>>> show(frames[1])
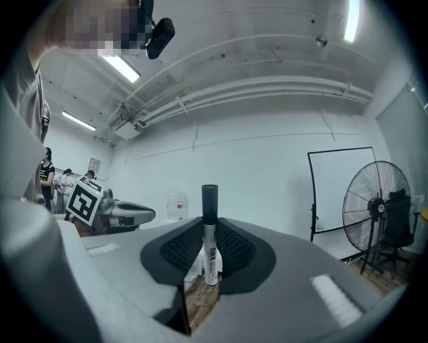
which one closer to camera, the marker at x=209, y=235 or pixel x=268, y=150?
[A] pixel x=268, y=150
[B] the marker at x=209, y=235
B
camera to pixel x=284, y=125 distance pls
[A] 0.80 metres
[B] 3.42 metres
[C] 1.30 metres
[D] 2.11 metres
C
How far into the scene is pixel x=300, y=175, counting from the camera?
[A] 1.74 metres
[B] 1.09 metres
B
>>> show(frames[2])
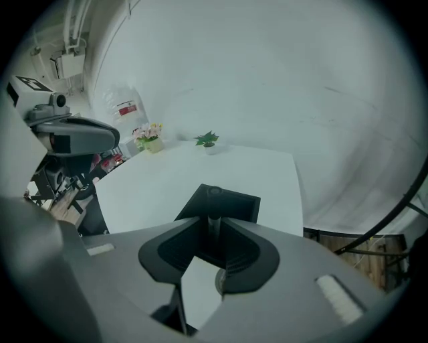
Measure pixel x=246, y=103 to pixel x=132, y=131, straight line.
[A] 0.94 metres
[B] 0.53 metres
A
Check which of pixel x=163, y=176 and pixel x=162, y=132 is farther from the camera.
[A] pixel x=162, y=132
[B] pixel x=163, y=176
A
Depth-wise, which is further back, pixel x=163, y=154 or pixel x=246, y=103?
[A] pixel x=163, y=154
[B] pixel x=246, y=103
A
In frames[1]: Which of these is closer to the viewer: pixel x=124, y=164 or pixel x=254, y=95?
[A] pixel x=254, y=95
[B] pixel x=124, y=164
A
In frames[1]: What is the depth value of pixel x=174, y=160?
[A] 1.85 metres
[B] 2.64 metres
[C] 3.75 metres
A
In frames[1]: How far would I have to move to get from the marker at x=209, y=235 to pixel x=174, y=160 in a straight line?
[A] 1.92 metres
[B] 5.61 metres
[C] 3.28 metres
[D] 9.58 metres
A
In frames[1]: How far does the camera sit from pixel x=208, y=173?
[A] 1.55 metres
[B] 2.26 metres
A
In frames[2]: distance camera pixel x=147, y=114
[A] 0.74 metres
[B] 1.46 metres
A
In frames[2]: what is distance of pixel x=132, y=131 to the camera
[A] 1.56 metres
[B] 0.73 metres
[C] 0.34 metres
B
